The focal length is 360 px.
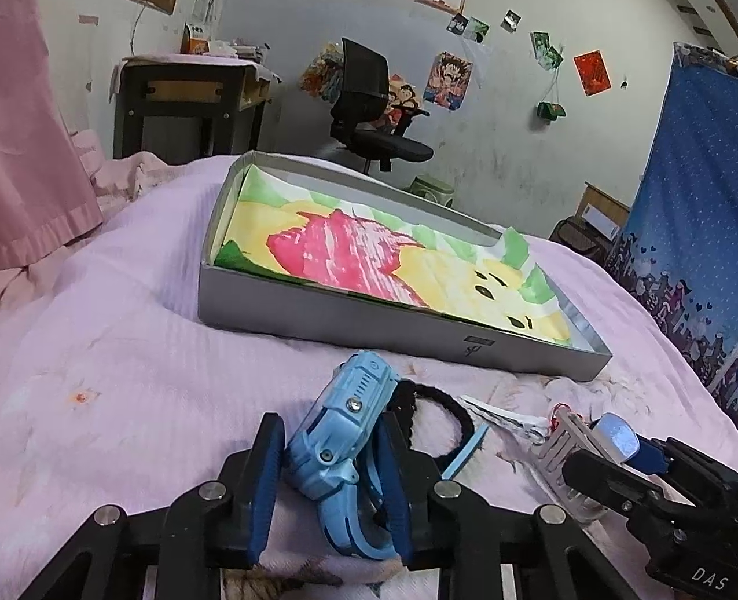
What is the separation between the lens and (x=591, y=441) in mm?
154

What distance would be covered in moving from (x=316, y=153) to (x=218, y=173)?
1821mm

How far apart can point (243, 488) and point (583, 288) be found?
62.0cm

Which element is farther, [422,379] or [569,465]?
[422,379]

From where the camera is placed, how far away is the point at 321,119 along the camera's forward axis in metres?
1.945

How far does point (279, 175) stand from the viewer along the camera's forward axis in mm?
364

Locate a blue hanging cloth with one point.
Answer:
[711, 219]

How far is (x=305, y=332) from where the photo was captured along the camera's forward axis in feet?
0.602

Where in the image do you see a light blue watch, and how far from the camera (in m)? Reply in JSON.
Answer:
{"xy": [343, 434], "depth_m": 0.100}

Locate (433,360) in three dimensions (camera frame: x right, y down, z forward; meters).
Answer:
(0.039, 0.035, 0.208)

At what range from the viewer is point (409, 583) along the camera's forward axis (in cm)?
8.7

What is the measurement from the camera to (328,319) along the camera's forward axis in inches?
7.16

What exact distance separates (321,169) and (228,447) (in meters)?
0.336

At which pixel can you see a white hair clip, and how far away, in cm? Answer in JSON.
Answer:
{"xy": [502, 419], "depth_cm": 19.0}

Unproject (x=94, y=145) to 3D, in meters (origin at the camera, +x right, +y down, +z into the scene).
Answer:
(-0.543, -0.338, 0.519)

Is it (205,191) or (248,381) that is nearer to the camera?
(248,381)

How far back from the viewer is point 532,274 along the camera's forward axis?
0.409m

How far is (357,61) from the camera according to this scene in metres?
1.560

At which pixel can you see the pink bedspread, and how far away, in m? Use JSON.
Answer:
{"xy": [74, 393], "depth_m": 0.099}

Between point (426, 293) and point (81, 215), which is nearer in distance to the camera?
point (426, 293)

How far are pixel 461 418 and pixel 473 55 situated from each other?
242.5cm
